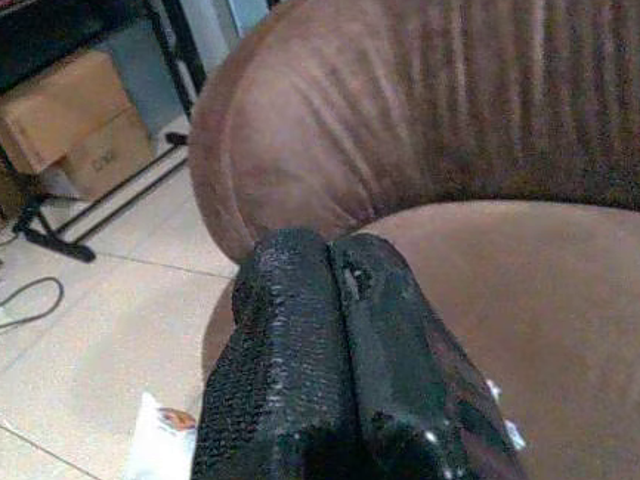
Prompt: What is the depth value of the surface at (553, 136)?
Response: 29.8 in.

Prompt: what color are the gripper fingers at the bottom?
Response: the gripper fingers are black.

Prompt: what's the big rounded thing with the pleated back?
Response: it's an upholstered chair or sofa.

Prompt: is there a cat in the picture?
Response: no, there's no cat.

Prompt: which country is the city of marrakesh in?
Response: marrakesh is in morocco.

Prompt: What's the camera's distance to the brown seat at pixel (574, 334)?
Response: 23.2 in.

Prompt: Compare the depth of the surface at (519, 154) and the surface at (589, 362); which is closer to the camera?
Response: The surface at (589, 362).

